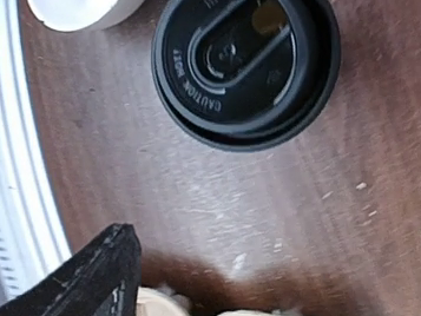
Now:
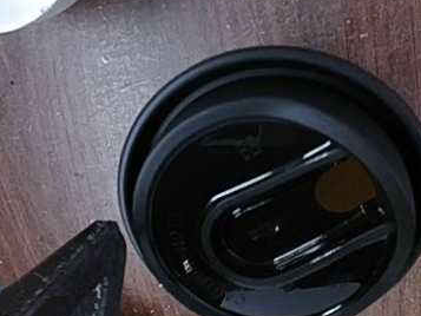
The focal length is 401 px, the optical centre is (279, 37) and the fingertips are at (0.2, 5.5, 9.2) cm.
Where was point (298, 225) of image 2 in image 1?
[246, 46]
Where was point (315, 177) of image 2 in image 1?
[250, 13]
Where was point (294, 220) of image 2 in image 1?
[243, 42]
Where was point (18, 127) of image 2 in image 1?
[97, 123]
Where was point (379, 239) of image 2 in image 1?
[285, 36]
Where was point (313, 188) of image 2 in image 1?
[250, 20]
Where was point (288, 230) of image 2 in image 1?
[240, 50]
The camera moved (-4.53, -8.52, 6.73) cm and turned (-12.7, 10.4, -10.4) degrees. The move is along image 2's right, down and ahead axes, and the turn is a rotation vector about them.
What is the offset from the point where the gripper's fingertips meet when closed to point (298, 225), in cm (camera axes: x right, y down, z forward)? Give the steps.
Same point in image 1: (246, 46)
Lens distortion: large, but it has little effect on this depth
Corrected for the turn = (246, 46) rotated by (12.7, -10.4, 10.4) degrees = (177, -58)
Parallax in y = -58 - 225 = -283 px
Pixels from centre = -58 - 37 = -95 px
Depth = (focal length · move down - pixels from centre · move ahead) / parallax = (401 · (-8.52) - (-95) · 6.73) / (-283) = (-3416.52 - (-639.35)) / (-283) = -2777.17 / (-283) = 9.8 cm
Right of the camera ≈ 0.5 cm
Down from the camera ≈ 5.0 cm
From the fingertips = (right, down, depth) - fingertips = (0.5, 5.0, 9.8) - (0.2, 5.5, 9.2) = (0.3, -0.5, 0.6) cm
Between the fingers? maybe
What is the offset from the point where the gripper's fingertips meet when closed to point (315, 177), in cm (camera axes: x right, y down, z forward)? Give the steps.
Same point in image 1: (250, 13)
Lens distortion: small
Corrected for the turn = (250, 13) rotated by (12.7, -10.4, 10.4) degrees = (186, -93)
Parallax in y = -93 - 177 = -270 px
Pixels from centre = -93 - 37 = -130 px
Depth = (focal length · move down - pixels from centre · move ahead) / parallax = (401 · (-8.52) - (-130) · 6.73) / (-270) = (-3416.52 - (-874.9)) / (-270) = -2541.62 / (-270) = 9.4 cm
Right of the camera = (x - centre x) · depth / focal length = (315 - 279) · 9.4 / 401 = 0.8 cm
Down from the camera = (y - centre y) · depth / focal length = (177 - 37) · 9.4 / 401 = 3.3 cm
From the fingertips = (right, down, depth) - fingertips = (0.8, 3.3, 9.4) - (0.2, 5.5, 9.2) = (0.6, -2.2, 0.2) cm
Between the fingers? maybe
